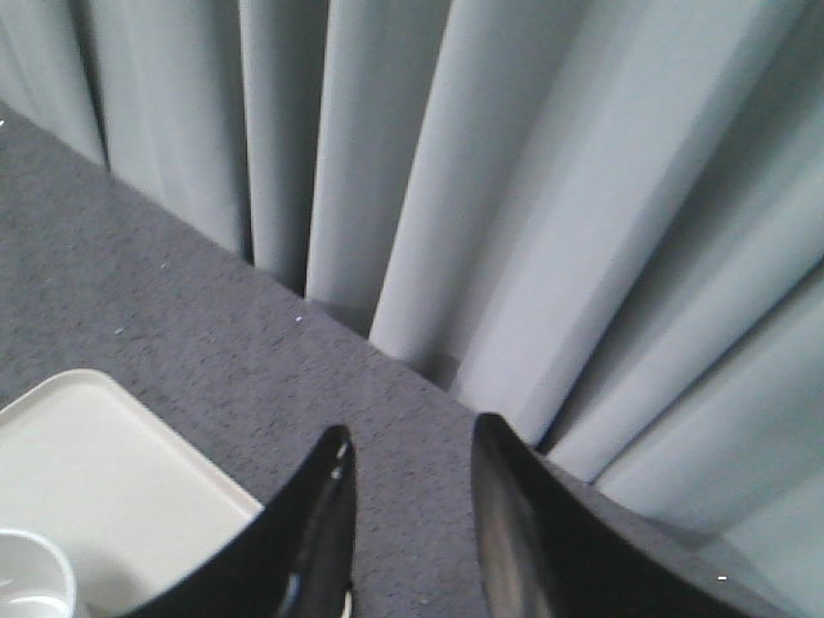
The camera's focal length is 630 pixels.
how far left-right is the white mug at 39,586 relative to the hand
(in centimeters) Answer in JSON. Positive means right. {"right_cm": -24.3}
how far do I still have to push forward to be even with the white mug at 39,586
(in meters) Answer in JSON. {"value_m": 0.220}
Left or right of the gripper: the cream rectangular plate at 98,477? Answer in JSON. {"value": "left"}
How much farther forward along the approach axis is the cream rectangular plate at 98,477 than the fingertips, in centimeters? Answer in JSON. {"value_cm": 29.1}
